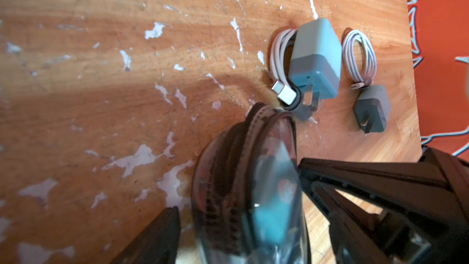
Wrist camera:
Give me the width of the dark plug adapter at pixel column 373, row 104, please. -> 4.7 centimetres
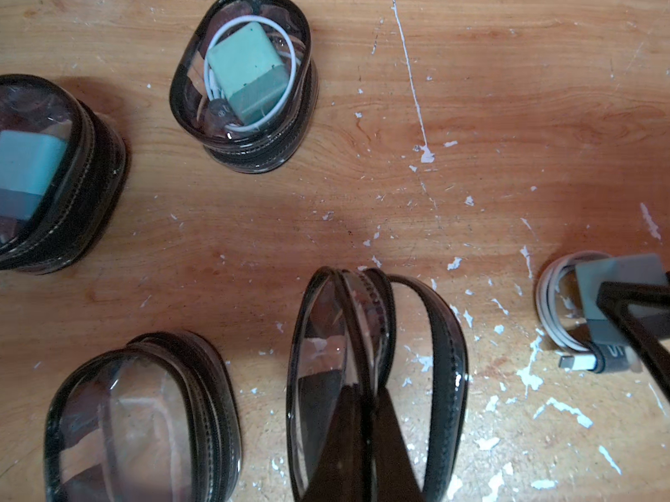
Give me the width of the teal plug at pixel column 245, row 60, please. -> 4.0 centimetres
